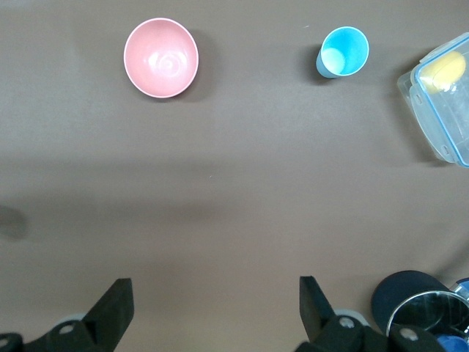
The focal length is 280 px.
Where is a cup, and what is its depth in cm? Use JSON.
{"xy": [344, 51], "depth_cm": 51.6}
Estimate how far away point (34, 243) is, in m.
0.630
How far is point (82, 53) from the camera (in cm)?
55.4
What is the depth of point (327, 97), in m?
0.542
